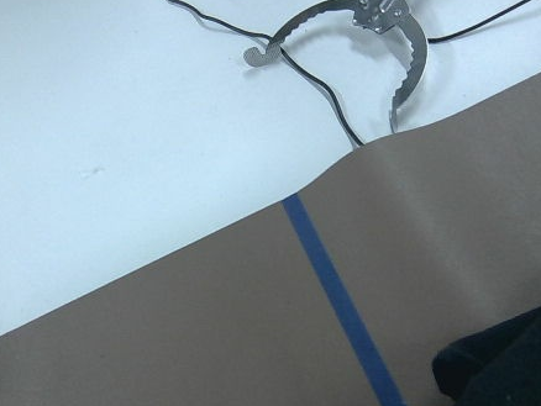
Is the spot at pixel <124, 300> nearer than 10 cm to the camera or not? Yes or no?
no
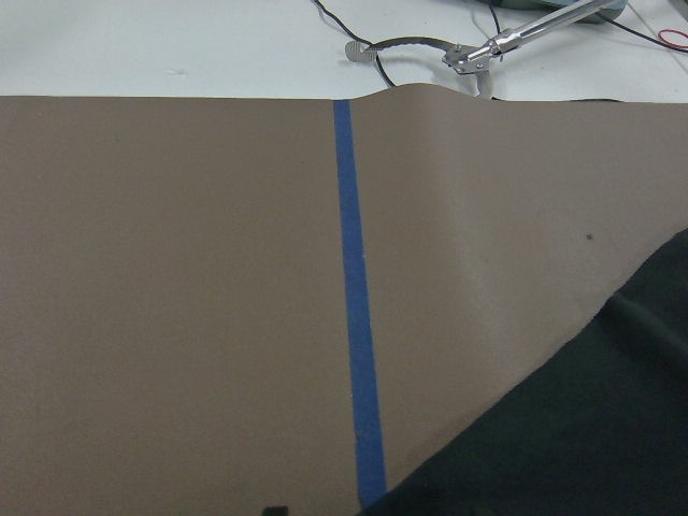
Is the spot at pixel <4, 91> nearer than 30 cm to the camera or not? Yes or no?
no
